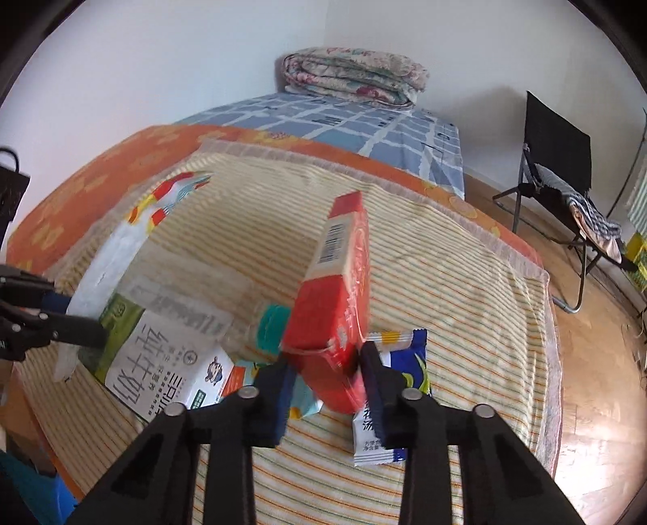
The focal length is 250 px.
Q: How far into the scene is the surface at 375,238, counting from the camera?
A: 26.9 centimeters
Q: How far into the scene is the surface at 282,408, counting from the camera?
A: 7.5 centimeters
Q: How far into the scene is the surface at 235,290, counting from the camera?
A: 20.4 centimeters
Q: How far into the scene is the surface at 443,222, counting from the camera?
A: 31.0 centimeters
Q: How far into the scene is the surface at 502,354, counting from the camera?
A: 19.7 centimeters
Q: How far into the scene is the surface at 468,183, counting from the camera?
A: 128.4 centimeters
